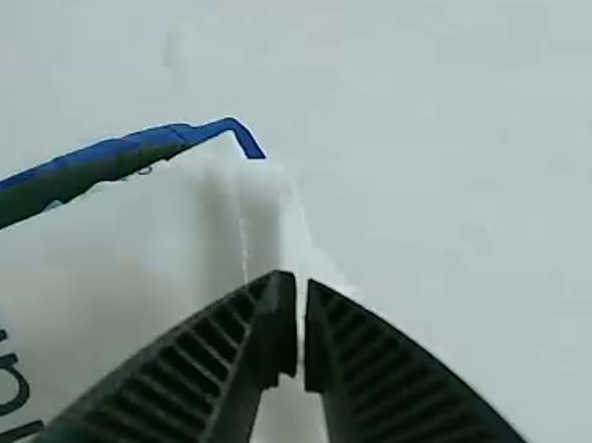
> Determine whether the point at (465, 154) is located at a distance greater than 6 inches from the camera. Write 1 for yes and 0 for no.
1
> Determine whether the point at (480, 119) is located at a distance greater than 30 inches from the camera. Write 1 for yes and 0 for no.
0
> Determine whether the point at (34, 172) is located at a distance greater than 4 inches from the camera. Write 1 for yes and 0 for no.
1
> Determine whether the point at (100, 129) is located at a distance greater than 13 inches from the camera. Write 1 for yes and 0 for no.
0
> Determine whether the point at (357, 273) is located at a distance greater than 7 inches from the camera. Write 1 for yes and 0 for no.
1
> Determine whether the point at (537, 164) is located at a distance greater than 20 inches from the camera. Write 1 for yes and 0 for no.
0
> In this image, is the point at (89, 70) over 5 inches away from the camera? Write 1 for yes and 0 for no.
1
